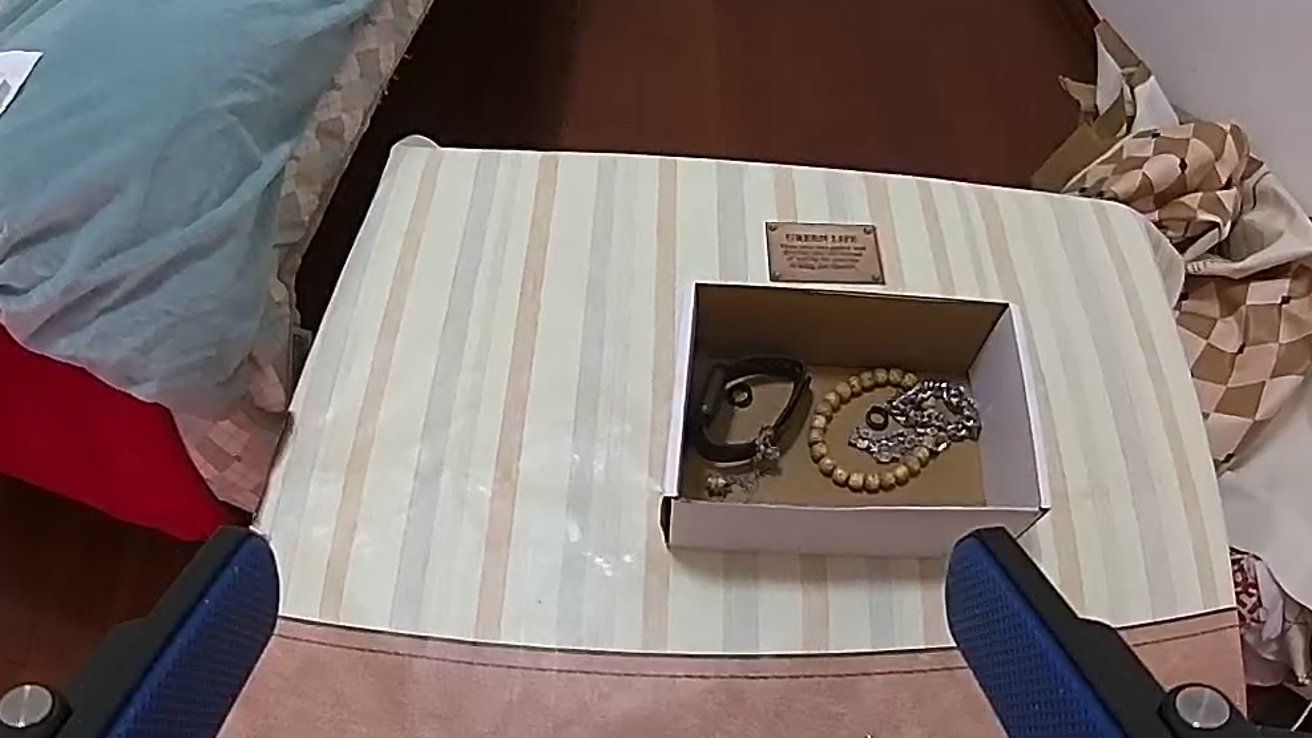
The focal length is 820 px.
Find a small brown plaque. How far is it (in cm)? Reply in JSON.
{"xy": [823, 250], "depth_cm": 51.1}
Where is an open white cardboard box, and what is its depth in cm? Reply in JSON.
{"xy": [852, 532], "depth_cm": 36.0}
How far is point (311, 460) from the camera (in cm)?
43.9
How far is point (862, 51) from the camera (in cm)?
133.4
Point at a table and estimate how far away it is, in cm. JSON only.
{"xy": [521, 351], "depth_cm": 47.8}
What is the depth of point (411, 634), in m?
0.38
